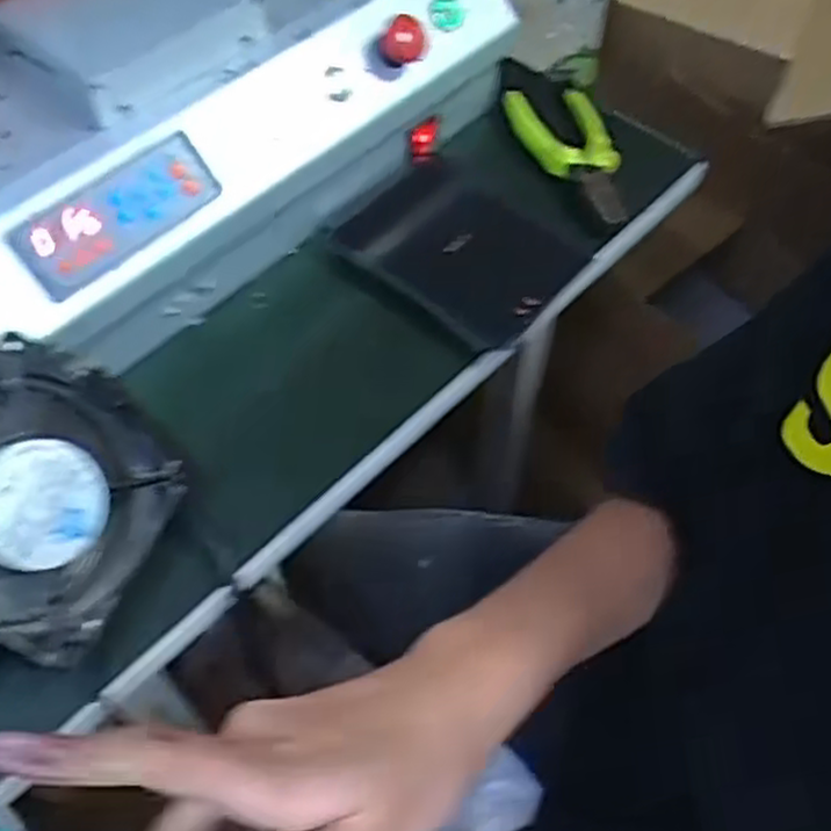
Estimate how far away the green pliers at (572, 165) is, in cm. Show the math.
Edge pixels: (520, 91), (610, 225)
True size across the line of sight ≈ 11.4 cm
Size in pixels = sqrt((610 - 520)^2 + (225 - 91)^2) = 161 px
Focal length ≈ 880 px
Distance from the camera = focal length * true size / size in pixels = 880 * 11.4 / 161 = 62.3 cm
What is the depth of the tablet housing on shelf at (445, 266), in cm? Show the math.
Edge pixels: (377, 197), (540, 311)
True size across the line of sight ≈ 13.1 cm
Size in pixels = sqrt((540 - 377)^2 + (311 - 197)^2) = 199 px
Distance from the camera = focal length * true size / size in pixels = 880 * 13.1 / 199 = 57.9 cm
